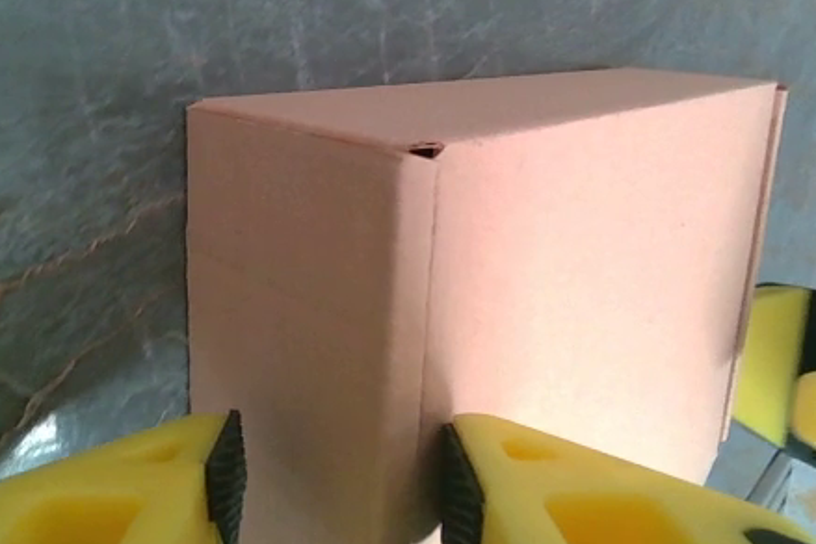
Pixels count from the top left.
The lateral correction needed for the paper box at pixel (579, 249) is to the right.
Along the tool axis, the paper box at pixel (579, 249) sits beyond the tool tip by 0.024m.
